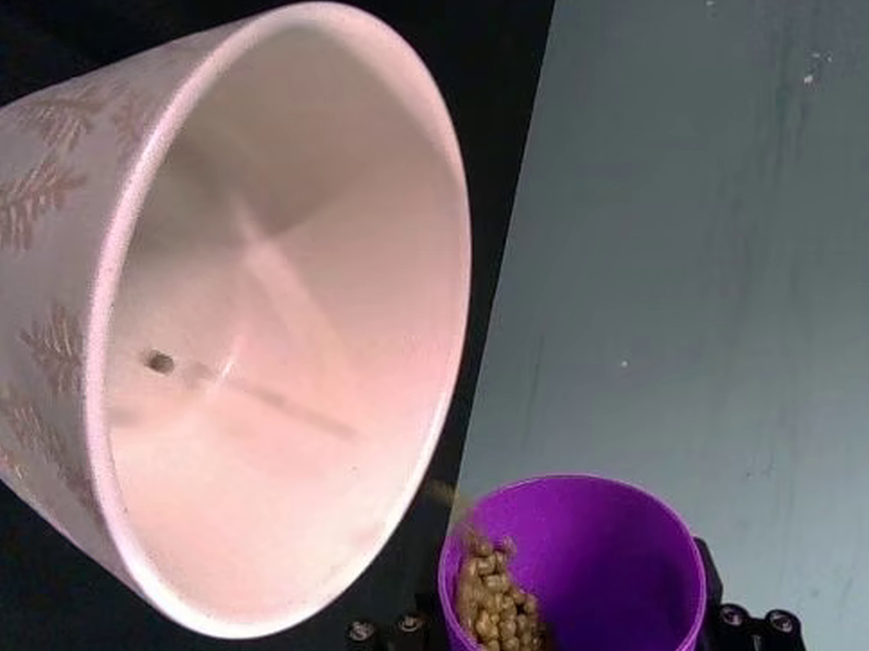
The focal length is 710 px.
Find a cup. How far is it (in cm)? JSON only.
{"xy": [207, 235], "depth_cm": 20.4}
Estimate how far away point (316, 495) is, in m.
0.191
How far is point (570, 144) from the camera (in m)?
0.778
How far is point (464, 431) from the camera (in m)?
0.437
